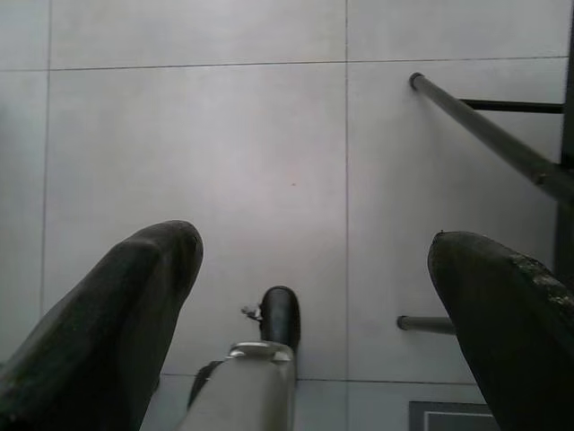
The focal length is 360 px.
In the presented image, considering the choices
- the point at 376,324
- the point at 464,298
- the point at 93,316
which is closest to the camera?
the point at 93,316

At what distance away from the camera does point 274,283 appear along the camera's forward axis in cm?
64.9

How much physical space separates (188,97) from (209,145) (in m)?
0.10

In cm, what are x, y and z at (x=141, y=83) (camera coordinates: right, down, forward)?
(-27.1, -23.6, 67.1)

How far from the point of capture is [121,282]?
6.3 cm

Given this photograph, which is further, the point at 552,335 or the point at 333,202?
the point at 333,202

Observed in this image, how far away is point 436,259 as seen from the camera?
98mm

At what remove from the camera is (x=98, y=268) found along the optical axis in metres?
0.07

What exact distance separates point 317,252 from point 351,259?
0.06m

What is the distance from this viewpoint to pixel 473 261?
0.264 feet

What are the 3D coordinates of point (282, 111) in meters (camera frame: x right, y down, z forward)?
(-0.010, -0.179, 0.654)

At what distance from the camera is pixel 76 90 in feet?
2.24

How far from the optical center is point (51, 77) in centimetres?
68.7

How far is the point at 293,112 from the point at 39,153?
1.601ft

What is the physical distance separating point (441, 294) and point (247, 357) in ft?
0.85

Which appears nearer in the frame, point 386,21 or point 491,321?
point 491,321

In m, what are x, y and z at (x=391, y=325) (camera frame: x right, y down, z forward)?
(0.182, 0.199, 0.634)

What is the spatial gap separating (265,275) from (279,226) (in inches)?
3.54

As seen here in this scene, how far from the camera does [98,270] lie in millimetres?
66

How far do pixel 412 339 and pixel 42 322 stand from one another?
66.2 cm

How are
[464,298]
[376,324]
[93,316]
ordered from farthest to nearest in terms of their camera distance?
1. [376,324]
2. [464,298]
3. [93,316]

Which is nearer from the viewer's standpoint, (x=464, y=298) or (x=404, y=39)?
(x=464, y=298)

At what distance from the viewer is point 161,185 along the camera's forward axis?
0.67 metres
